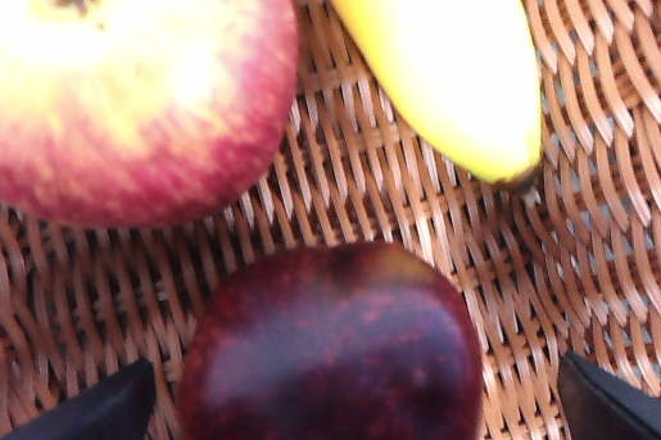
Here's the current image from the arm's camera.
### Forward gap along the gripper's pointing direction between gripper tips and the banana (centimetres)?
3.3 centimeters

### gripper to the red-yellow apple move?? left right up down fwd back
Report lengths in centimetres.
left 4.0 centimeters, up 6.3 centimeters, back 1.0 centimeters

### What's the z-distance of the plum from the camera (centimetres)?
9.9 centimeters

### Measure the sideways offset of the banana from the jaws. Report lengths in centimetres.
right 1.6 centimeters

